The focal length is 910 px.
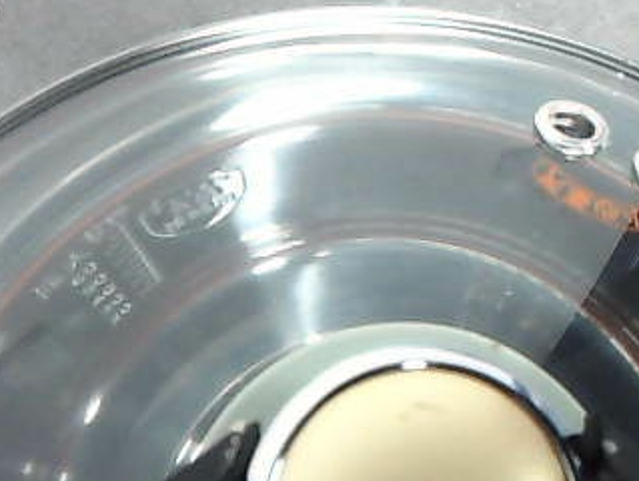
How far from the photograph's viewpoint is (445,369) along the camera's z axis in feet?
0.380

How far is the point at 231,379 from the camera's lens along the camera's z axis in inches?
7.35

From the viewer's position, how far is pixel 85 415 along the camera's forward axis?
0.603 ft

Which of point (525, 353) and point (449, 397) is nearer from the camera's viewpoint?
point (449, 397)

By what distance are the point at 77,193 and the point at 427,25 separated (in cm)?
7.7

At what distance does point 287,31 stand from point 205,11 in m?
0.205

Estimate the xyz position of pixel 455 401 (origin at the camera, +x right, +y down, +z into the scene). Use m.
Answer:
(0.017, 0.021, 0.114)

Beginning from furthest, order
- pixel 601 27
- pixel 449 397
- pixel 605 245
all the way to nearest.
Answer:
pixel 601 27
pixel 605 245
pixel 449 397

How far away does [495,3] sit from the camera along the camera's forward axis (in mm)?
380

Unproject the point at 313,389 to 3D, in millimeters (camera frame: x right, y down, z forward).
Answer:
(-1, 19, 118)

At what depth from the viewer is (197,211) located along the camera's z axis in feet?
0.610

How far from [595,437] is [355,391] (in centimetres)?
3.3

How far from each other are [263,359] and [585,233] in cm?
7.1

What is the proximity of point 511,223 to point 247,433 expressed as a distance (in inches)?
3.34

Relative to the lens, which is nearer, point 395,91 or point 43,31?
point 395,91

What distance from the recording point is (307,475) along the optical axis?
113 mm

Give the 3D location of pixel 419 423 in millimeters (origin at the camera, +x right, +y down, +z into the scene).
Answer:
(13, 23, 114)

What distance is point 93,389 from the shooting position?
18.4 cm

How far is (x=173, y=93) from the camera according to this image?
185mm

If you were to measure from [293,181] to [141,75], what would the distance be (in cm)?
3.6

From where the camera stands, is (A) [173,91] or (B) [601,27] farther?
(B) [601,27]

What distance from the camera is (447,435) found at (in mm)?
113

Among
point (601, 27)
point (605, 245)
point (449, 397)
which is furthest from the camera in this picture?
point (601, 27)
